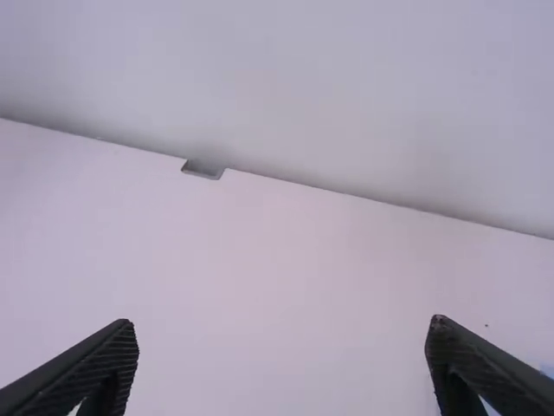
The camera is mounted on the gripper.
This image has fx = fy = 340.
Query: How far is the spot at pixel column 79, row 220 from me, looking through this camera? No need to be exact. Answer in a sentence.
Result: Measured from the camera, the spot at pixel column 79, row 220 is 46 cm away.
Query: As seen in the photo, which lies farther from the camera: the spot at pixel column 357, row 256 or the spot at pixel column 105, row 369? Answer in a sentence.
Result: Of the spot at pixel column 357, row 256 and the spot at pixel column 105, row 369, the one with the larger depth is the spot at pixel column 357, row 256.
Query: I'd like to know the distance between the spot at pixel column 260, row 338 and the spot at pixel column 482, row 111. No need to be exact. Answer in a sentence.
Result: The spot at pixel column 260, row 338 and the spot at pixel column 482, row 111 are 36 cm apart.
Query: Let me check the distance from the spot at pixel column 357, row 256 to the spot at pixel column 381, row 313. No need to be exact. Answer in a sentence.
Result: The 3D distance between the spot at pixel column 357, row 256 and the spot at pixel column 381, row 313 comes to 8 cm.
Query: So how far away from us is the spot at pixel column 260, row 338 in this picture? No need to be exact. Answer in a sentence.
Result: The depth of the spot at pixel column 260, row 338 is 36 cm.
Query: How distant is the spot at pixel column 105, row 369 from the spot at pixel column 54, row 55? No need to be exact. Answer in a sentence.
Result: The estimated distance from the spot at pixel column 105, row 369 to the spot at pixel column 54, row 55 is 58 cm.
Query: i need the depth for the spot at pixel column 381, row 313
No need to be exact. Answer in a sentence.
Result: The camera sees the spot at pixel column 381, row 313 at a depth of 39 cm.
